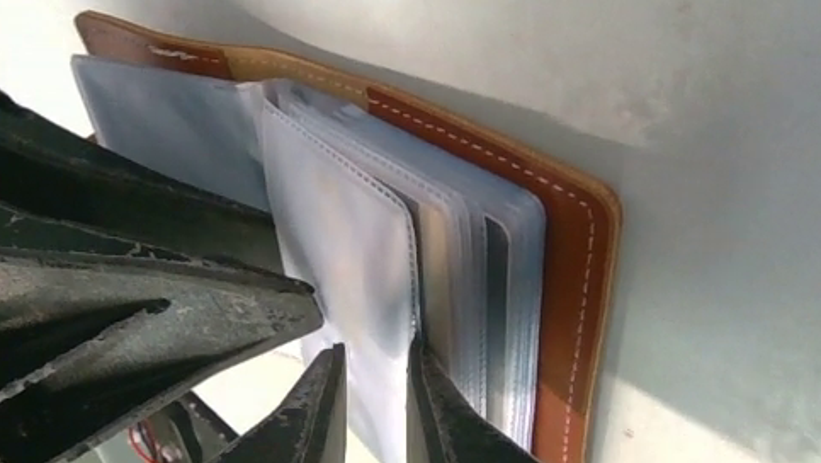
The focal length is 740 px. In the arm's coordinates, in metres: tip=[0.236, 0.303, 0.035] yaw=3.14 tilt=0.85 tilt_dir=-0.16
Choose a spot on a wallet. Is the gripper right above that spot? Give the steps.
Wallet: pixel (298, 104)
Where the gripper would land: (397, 346)
Gap right in the picture ≈ -0.038 m
Gap up in the picture ≈ 0.037 m
Picture right, in the arm's axes = (cos(yaw), sin(yaw)) = (cos(3.14), sin(3.14)) = (-1.000, 0.002)
Picture up, in the arm's axes = (-sin(yaw), cos(yaw)) = (-0.002, -1.000)
Move = gap right · picture right + gap up · picture up = -0.038 · (-1.000, 0.002) + 0.037 · (-0.002, -1.000) = (0.038, -0.037) m
Goal = tip + move = (0.236, 0.303) + (0.038, -0.037) = (0.274, 0.266) m
Length of the move = √(0.038² + (-0.037)²) = 0.053 m
Lined up (within 0.02 m)? 0.053 ≥ 0.02, so no
